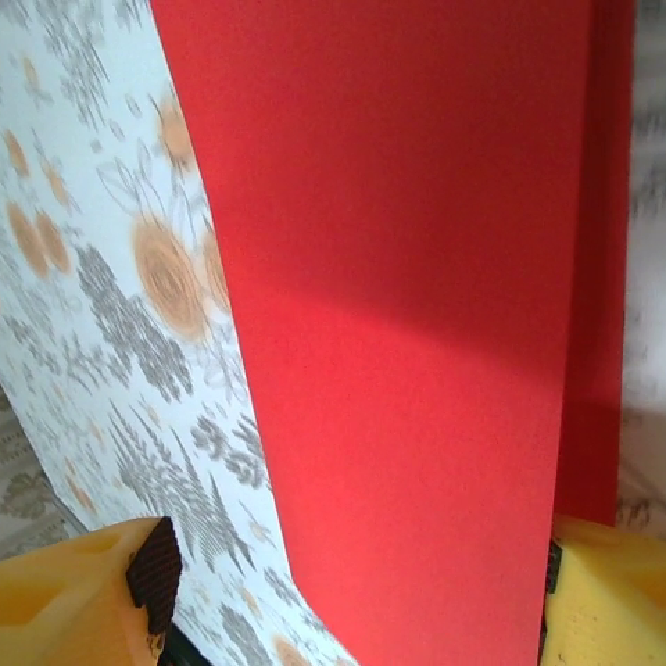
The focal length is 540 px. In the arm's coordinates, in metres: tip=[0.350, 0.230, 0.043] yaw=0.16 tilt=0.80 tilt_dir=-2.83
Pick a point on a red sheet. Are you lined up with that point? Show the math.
Red sheet: at (397, 160)
Spot straight below the gripper: (440, 458)
Error right in the picture ≈ -0.015 m
Error up in the picture ≈ 0.057 m
Picture right, in the arm's axes = (cos(yaw), sin(yaw)) = (cos(0.16), sin(0.16)) = (0.987, 0.159)
Picture up, in the arm's axes = (-sin(yaw), cos(yaw)) = (-0.159, 0.987)
Move = error right × picture right + error up × picture up = -0.015 × (0.987, 0.159) + 0.057 × (-0.159, 0.987) = (-0.024, 0.054) m
Target = tip + move = (0.350, 0.230) + (-0.024, 0.054) = (0.326, 0.284) m
Length of the move = √((-0.024)² + 0.054²) = 0.059 m
Lined up (within 0.02 m)? 0.059 ≥ 0.02, so no
